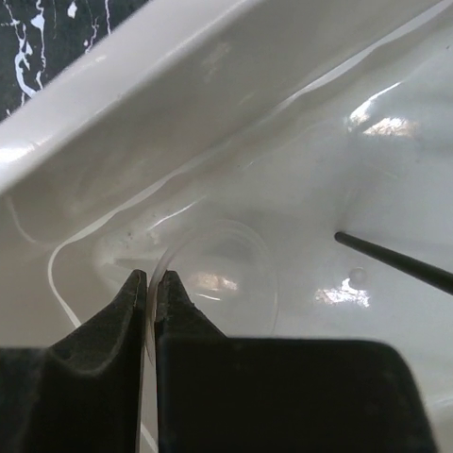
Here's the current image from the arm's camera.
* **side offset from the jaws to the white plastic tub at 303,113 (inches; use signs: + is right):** +2.7
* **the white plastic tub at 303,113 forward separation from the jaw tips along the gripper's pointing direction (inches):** 3.2
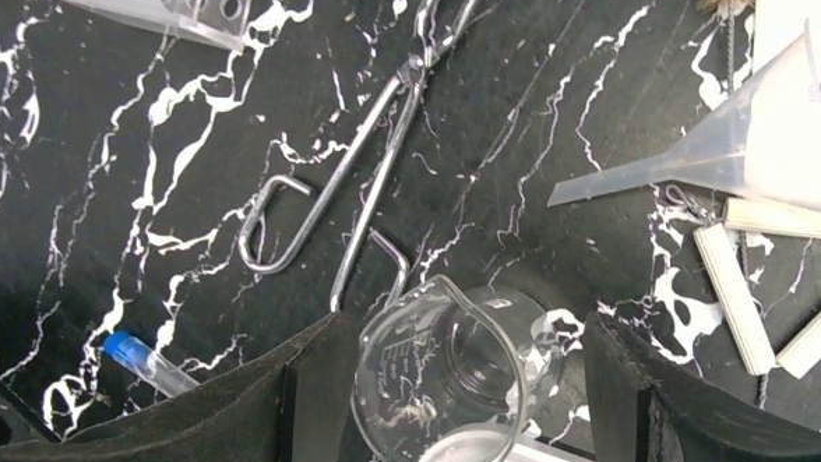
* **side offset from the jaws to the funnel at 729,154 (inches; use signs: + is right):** +3.4
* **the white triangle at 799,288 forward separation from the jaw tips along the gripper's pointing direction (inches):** 1.7
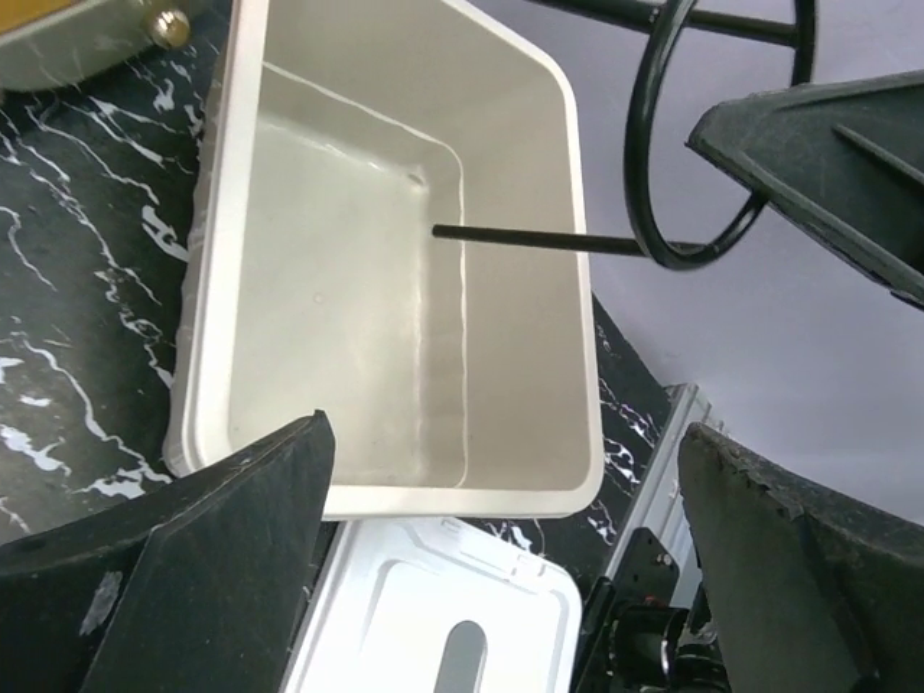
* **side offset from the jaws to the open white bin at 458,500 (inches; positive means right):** -0.8
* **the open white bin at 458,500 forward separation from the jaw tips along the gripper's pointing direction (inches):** 1.7
